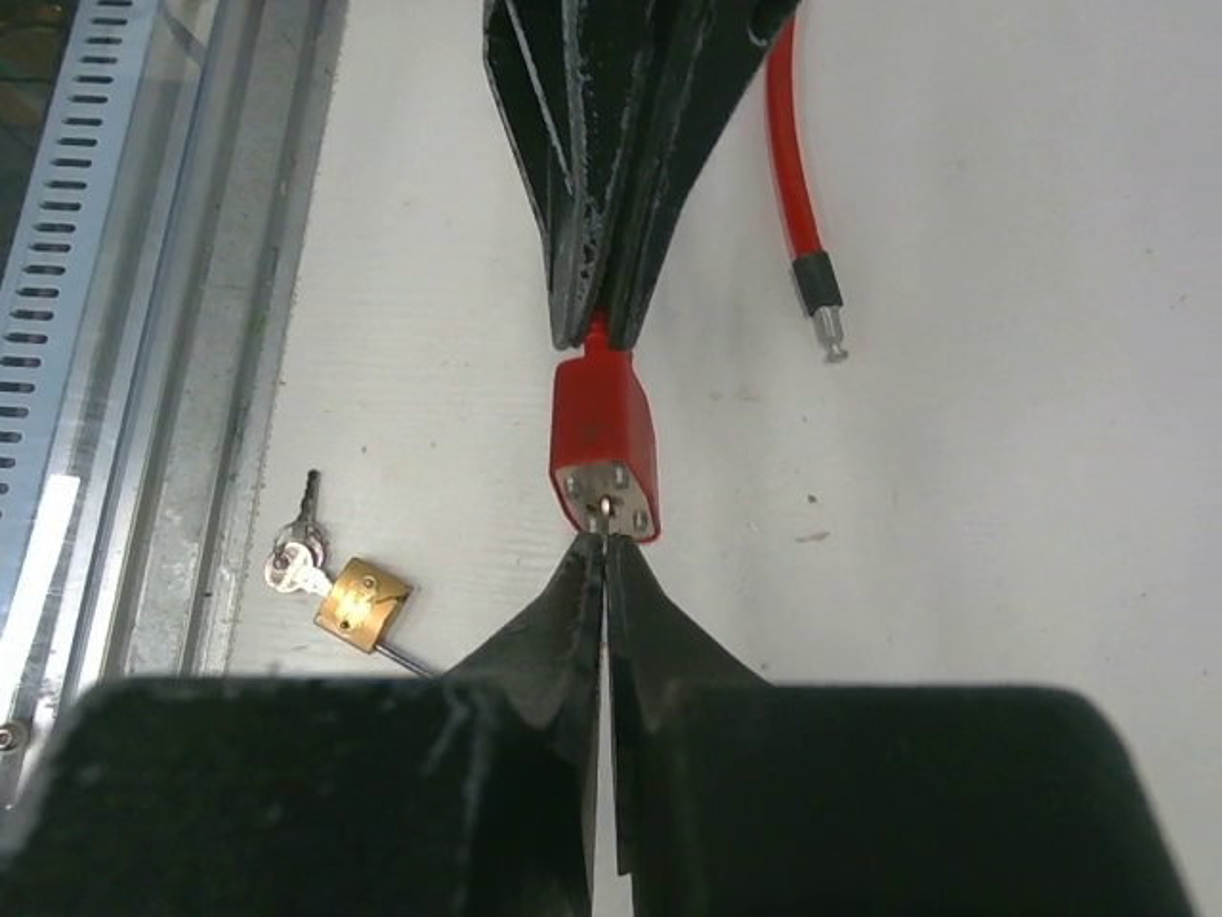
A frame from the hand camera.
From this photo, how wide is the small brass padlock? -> Looks like 2.7cm.
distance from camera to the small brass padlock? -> Somewhere near 28.9cm.
